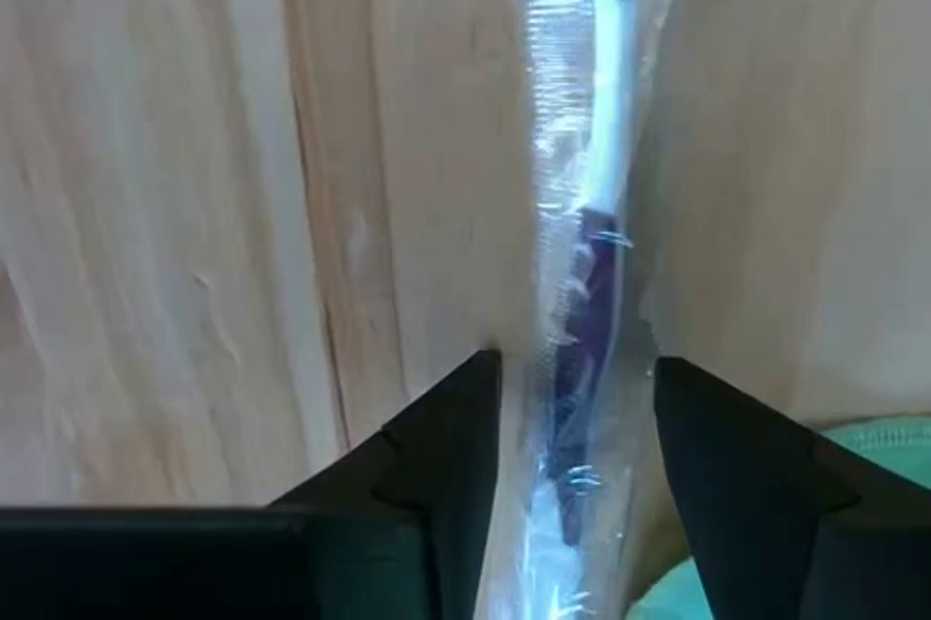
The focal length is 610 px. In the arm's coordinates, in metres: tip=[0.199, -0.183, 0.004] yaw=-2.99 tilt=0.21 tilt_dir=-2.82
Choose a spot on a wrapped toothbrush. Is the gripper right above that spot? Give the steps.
Wrapped toothbrush: at (577, 300)
Spot straight below the gripper: (574, 389)
Offset right in the image ~ 0.000 m
Offset up in the image ~ 0.017 m
Image right, in the arm's axes = (cos(yaw), sin(yaw)) = (cos(-2.99), sin(-2.99)) = (-0.989, -0.151)
Image up, in the arm's axes = (-sin(yaw), cos(yaw)) = (0.151, -0.989)
Move = offset right * image right + offset up * image up = 0.000 * (-0.989, -0.151) + 0.017 * (0.151, -0.989) = (0.003, -0.017) m
Target = tip + move = (0.199, -0.183) + (0.003, -0.017) = (0.202, -0.200) m
Length of the move = sqrt(0.003**2 + (-0.017)**2) = 0.017 m
Lined up (within 0.02 m)? 0.017 < 0.02, so yes
